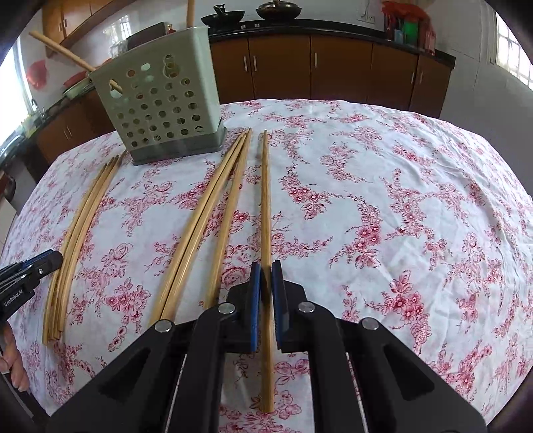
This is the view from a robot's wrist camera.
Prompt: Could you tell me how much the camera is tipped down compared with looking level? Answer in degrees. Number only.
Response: 52

